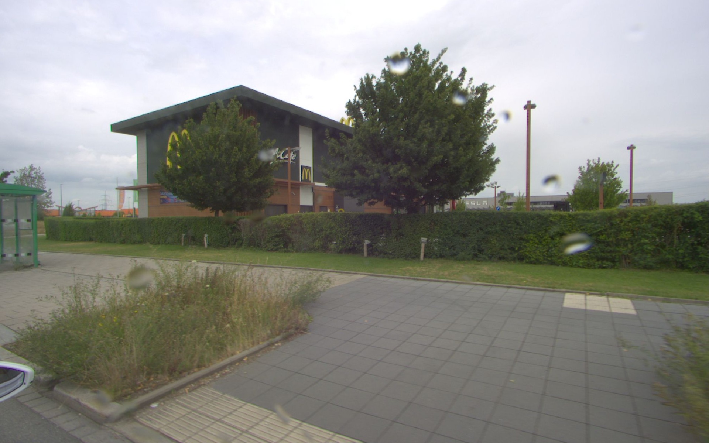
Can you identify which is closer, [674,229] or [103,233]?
[674,229]

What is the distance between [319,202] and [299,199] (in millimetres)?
2755

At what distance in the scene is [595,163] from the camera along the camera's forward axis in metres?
25.1

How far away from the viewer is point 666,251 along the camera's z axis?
8398mm

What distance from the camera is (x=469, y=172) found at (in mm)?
10597

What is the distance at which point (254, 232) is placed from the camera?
15.4 metres

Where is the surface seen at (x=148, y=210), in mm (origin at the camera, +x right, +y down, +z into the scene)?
(-17556, -1446, 30804)

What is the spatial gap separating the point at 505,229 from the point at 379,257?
3889mm

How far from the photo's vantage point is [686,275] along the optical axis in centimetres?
766

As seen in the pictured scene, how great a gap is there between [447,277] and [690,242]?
5.41 metres

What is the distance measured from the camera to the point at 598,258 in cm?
893

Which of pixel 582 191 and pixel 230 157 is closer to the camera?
pixel 230 157

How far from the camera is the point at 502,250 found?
10.1 metres

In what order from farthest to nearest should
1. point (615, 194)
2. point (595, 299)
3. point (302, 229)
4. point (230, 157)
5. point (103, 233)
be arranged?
point (615, 194)
point (103, 233)
point (230, 157)
point (302, 229)
point (595, 299)

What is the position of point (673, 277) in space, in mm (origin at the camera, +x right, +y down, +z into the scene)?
(6584, 968, 7493)

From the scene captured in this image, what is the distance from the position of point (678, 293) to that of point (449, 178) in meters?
5.59

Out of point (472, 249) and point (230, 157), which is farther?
point (230, 157)

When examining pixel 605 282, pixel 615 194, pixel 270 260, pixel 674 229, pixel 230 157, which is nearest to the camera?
pixel 605 282

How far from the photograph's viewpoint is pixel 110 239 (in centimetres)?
2189

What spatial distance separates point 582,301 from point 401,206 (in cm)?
583

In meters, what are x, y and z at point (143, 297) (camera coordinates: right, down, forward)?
(-3.36, 1.05, 5.74)

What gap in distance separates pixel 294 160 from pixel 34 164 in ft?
215

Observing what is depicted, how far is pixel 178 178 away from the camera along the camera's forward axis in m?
15.9
